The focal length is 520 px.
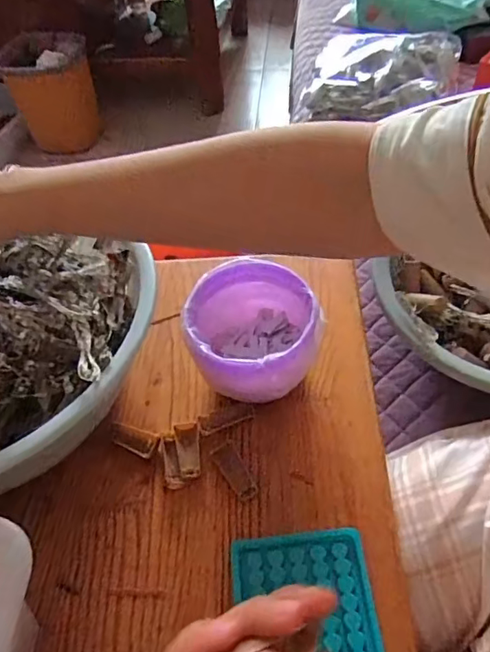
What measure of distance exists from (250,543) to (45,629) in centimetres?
15.6

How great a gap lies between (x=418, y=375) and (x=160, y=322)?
292 mm

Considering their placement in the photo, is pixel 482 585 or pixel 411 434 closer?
pixel 482 585

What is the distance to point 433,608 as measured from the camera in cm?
38.7

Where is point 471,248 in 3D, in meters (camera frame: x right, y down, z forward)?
(0.111, -0.038, 0.252)

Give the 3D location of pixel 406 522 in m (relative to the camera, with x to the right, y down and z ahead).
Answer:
(0.127, 0.155, 0.403)

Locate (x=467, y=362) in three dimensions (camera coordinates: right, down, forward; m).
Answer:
(0.201, 0.033, 0.463)

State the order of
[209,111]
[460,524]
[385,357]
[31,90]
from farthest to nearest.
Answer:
[209,111]
[31,90]
[385,357]
[460,524]

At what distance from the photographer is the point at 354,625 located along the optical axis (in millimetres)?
348

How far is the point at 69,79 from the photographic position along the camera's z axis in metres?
1.54

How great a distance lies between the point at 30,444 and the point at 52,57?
1.52 m

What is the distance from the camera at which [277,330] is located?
1.559ft

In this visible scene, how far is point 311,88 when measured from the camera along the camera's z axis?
0.93 metres

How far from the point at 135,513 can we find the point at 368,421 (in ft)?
0.69

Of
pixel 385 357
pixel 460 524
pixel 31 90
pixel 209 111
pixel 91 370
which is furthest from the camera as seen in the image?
pixel 209 111

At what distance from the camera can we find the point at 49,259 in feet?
1.35

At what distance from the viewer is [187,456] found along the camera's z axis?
43.6 cm

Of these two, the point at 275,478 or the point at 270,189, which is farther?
the point at 275,478

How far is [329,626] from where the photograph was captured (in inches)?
13.67

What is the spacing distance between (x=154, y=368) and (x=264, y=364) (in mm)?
151

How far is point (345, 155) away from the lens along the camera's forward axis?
0.26 metres

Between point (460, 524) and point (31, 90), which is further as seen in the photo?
point (31, 90)

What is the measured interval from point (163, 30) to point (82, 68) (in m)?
0.36
